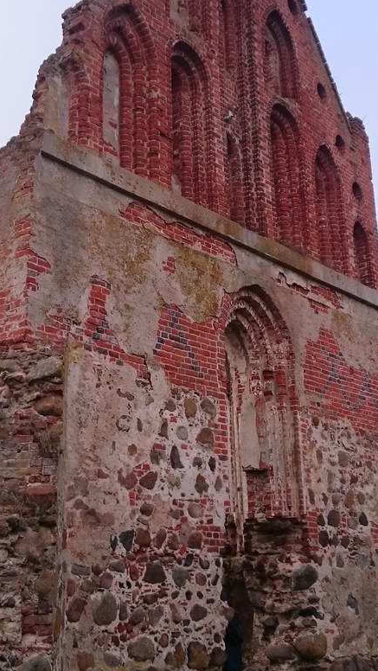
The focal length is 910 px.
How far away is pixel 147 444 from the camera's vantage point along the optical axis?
32.1 ft

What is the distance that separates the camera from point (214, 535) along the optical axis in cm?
1038

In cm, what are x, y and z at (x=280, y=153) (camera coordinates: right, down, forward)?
(147, -291, 1447)

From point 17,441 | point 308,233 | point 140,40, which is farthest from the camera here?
point 308,233

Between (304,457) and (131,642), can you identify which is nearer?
(131,642)

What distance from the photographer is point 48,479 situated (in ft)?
27.2

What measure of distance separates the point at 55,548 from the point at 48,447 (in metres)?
0.89

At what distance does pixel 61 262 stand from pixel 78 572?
3055mm

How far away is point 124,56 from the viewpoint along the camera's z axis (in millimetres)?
11524

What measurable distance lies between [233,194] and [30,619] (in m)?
7.01

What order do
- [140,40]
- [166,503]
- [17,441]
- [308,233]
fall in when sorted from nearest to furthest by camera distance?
1. [17,441]
2. [166,503]
3. [140,40]
4. [308,233]

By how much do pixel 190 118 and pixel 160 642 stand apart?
685 cm

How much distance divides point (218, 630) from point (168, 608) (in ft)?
2.87

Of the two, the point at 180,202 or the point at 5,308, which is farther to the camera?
the point at 180,202

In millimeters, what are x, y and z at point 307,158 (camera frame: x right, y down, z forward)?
(1917, -2863, 14650)

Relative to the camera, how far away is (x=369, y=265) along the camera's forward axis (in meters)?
15.5

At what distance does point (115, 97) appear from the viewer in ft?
36.7

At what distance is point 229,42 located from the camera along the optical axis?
13919 millimetres

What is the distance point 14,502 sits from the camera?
8.16 metres

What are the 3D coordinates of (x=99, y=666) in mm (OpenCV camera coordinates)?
(-841, 3079, 8729)

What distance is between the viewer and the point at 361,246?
1562cm

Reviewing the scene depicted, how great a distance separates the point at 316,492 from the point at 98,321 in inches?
172
